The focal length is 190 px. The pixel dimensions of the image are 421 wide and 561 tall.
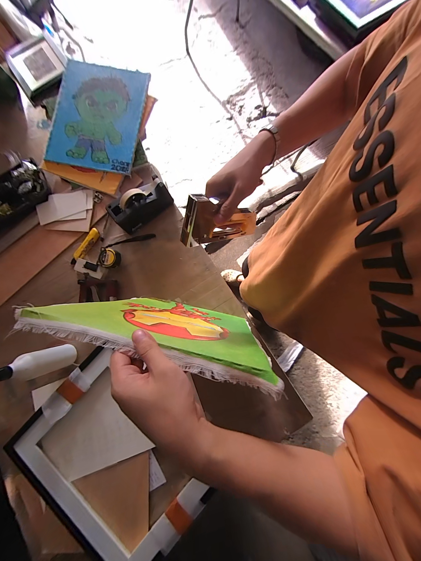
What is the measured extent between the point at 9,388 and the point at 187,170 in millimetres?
1645

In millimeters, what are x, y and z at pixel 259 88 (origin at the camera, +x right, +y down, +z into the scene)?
(425, -1661, 1668)

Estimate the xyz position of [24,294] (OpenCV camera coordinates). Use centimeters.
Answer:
(-65.2, 5.0, 67.6)

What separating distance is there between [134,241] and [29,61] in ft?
3.045

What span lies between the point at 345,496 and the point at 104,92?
1.174 meters

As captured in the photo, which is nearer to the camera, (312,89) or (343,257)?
(343,257)

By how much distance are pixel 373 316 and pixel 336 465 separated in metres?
0.180

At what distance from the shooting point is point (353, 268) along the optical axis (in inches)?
9.16

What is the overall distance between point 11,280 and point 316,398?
1.691 metres

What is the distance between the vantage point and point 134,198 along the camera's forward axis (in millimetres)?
611

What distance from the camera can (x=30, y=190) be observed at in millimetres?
695

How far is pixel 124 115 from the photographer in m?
0.712

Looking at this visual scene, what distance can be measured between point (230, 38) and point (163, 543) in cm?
313.8

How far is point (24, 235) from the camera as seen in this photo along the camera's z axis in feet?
2.293

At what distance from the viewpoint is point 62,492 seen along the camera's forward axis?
55.6cm

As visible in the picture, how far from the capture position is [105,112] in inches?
27.89

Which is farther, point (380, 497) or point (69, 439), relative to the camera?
point (69, 439)

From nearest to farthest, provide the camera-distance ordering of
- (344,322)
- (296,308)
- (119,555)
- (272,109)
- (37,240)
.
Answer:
(344,322), (296,308), (119,555), (37,240), (272,109)

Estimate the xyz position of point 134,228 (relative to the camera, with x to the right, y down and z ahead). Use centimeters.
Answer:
(-26.3, -18.1, 67.2)

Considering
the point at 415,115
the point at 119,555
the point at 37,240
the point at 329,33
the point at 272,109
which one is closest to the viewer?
the point at 415,115

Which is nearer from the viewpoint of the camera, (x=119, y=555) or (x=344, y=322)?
(x=344, y=322)

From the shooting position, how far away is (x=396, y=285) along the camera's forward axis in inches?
7.52

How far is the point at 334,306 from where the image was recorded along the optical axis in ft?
0.925
